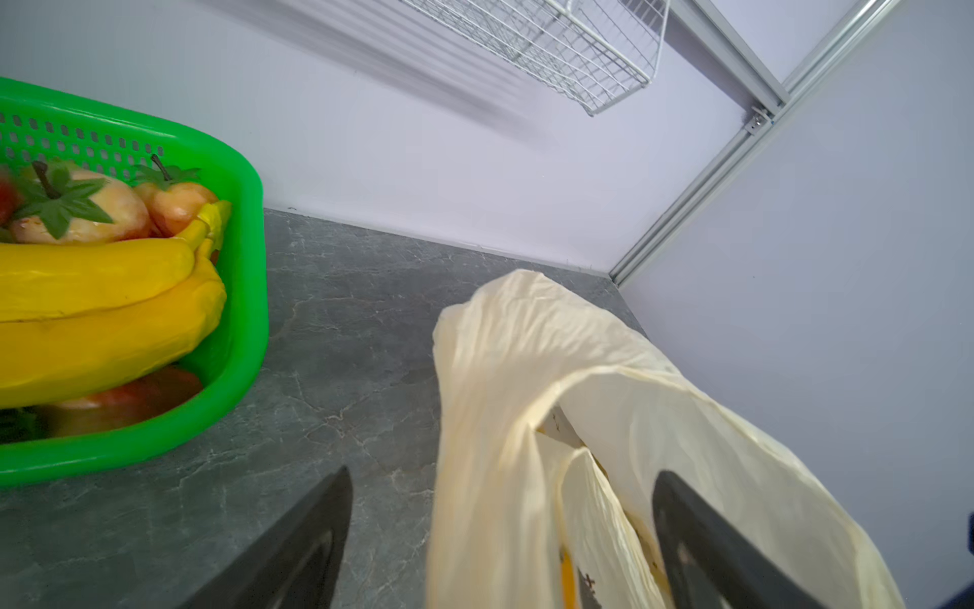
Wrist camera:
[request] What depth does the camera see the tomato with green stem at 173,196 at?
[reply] 0.26 m, roughly.
